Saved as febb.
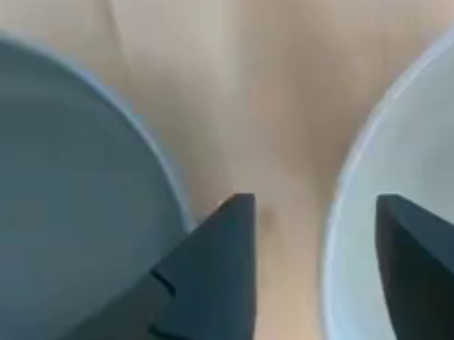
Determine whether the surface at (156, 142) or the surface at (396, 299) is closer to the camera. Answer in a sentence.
Weighing the surface at (156, 142) against the surface at (396, 299) for camera distance, the nearer is the surface at (396, 299).

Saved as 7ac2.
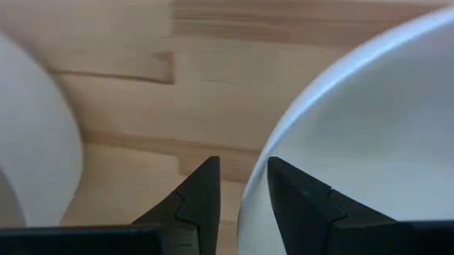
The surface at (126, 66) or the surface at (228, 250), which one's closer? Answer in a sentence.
Comparing the surface at (228, 250) and the surface at (126, 66), the smaller distance from the camera belongs to the surface at (126, 66).

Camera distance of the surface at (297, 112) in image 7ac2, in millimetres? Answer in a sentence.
The photo places the surface at (297, 112) in image 7ac2 at a depth of 116 millimetres.

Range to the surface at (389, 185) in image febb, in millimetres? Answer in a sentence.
The surface at (389, 185) in image febb sits 225 millimetres from the camera.

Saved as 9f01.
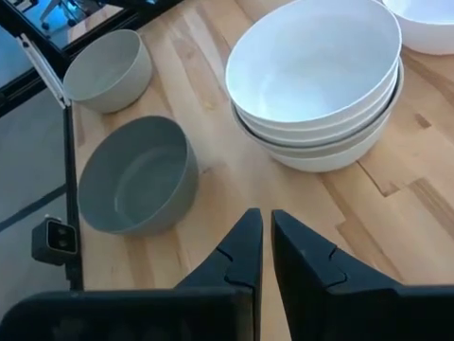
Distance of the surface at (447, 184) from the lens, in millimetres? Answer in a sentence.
The surface at (447, 184) appears at a camera distance of 283 millimetres.

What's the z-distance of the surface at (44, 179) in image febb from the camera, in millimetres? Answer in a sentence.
In camera coordinates, the surface at (44, 179) in image febb has a depth of 241 millimetres.

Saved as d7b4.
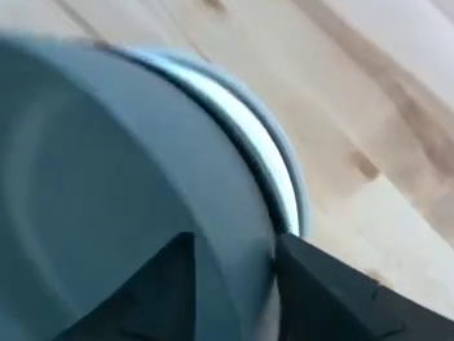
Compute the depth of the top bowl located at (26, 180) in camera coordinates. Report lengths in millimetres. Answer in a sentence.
Looking through the camera, the top bowl located at (26, 180) is about 176 millimetres away.

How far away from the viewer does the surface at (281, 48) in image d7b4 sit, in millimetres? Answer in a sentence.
Relative to the camera, the surface at (281, 48) in image d7b4 sits at a depth of 269 millimetres.

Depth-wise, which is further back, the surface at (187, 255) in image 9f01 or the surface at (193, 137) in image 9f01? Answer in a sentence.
Of the surface at (187, 255) in image 9f01 and the surface at (193, 137) in image 9f01, the one sitting further away is the surface at (193, 137) in image 9f01.

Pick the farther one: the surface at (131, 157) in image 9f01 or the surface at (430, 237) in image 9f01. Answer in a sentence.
Seen from the camera, of the surface at (131, 157) in image 9f01 and the surface at (430, 237) in image 9f01 the further one is the surface at (131, 157) in image 9f01.

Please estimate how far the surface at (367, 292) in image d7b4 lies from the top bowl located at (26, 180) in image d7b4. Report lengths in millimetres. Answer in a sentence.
Between the surface at (367, 292) in image d7b4 and the top bowl located at (26, 180) in image d7b4, the distance is 151 millimetres.

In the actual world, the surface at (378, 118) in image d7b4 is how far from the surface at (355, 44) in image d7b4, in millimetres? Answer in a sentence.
The surface at (355, 44) in image d7b4 lies at a distance from the surface at (378, 118) in image d7b4 of about 48 millimetres.

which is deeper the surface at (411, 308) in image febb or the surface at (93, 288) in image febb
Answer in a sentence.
Of the surface at (411, 308) in image febb and the surface at (93, 288) in image febb, the camera is farther from the surface at (93, 288) in image febb.

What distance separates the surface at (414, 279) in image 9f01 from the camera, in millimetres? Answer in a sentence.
The range from the camera to the surface at (414, 279) in image 9f01 is 259 millimetres.

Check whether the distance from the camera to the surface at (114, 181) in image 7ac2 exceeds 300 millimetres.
No

